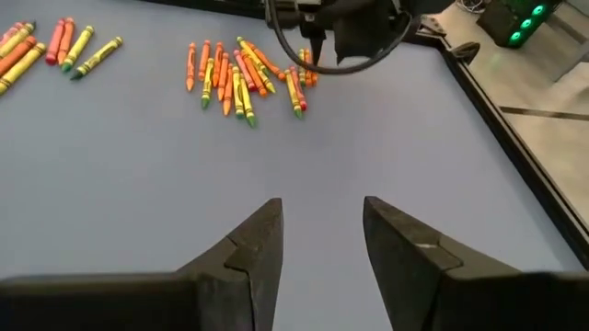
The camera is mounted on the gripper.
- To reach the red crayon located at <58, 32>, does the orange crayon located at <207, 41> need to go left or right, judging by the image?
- Left.
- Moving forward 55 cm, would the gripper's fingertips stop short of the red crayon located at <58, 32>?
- No.
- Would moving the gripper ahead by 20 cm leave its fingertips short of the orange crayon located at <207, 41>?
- Yes.
